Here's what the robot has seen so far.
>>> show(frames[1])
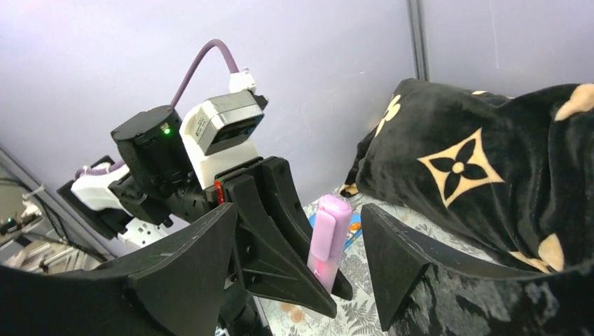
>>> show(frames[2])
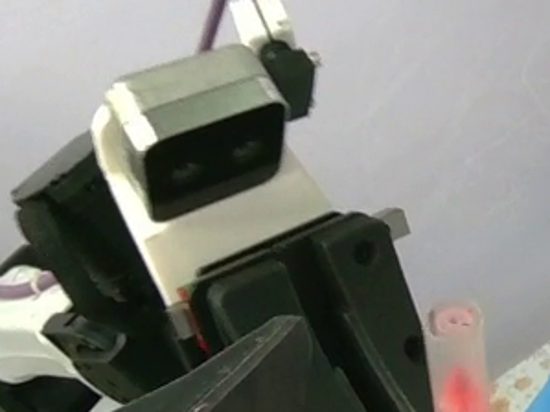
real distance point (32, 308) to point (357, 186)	41.6 cm
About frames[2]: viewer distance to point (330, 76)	78.3 cm
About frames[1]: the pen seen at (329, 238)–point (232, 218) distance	7.6 cm
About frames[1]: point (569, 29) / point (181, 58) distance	76.0 cm
